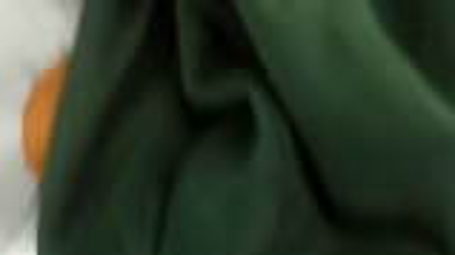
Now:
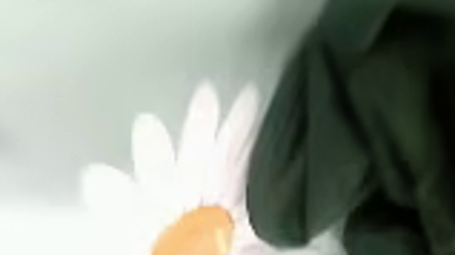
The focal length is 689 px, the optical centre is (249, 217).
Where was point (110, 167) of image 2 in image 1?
out of view
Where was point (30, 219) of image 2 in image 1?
out of view
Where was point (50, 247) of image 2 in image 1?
out of view
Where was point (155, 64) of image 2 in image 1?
out of view
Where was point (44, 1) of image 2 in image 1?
out of view
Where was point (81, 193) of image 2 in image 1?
out of view
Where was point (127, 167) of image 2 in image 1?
out of view
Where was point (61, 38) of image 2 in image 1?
out of view
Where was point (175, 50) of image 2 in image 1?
out of view
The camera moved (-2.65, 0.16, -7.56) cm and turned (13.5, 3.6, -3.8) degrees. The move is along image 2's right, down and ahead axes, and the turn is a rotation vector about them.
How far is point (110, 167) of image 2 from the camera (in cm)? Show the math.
In image 1: out of view, so can't triangulate
Depth by eye ~ 19.5 cm
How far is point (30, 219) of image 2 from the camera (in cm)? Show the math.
In image 1: out of view, so can't triangulate
Depth by eye ~ 18.3 cm
